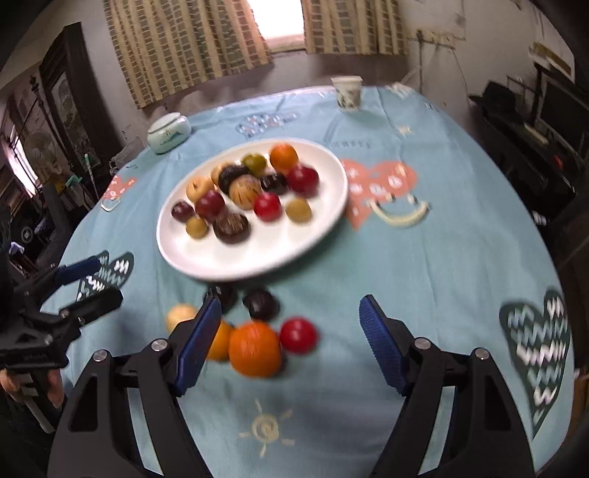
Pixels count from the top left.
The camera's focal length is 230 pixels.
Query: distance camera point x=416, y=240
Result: 21.4 cm.
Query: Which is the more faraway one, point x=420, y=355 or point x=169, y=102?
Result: Point x=169, y=102.
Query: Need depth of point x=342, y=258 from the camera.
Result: 22.3 cm.
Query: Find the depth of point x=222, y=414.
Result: 14.3 cm.
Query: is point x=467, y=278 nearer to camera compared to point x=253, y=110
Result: Yes.
